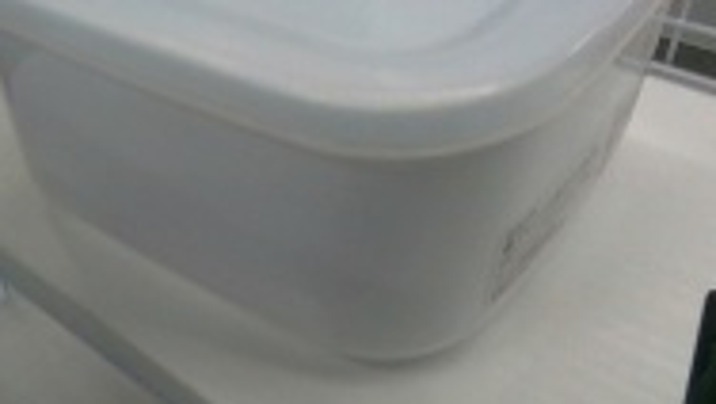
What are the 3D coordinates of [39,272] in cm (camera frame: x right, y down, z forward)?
(-7.0, 1.5, 17.5)

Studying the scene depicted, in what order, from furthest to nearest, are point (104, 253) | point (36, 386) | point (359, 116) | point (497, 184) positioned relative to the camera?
point (36, 386) → point (104, 253) → point (497, 184) → point (359, 116)

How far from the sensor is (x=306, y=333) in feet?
0.521

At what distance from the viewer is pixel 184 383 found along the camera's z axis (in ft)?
0.506

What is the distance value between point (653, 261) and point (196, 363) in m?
0.096

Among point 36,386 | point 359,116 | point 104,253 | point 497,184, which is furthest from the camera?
point 36,386

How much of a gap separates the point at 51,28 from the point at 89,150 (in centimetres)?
3.4

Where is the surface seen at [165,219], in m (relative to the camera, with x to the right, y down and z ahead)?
(-0.039, 0.003, 0.163)

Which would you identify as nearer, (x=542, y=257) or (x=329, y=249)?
(x=329, y=249)

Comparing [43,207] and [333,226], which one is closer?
[333,226]

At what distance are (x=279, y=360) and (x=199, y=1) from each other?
0.068m

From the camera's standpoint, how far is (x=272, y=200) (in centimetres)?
13.9

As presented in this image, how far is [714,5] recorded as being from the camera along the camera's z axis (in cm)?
174.8

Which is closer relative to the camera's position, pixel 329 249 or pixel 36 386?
pixel 329 249

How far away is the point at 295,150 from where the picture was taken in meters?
0.127

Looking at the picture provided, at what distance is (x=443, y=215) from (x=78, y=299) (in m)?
0.083

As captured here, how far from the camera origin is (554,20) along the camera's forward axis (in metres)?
0.131

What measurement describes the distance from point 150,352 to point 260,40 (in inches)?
2.72

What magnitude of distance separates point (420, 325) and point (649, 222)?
6.6cm

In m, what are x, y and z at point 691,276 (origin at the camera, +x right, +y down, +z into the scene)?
(0.065, 0.015, 0.179)

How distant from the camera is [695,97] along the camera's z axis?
0.732 ft

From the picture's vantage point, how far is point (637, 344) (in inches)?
6.50

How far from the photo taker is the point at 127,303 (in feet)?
0.552
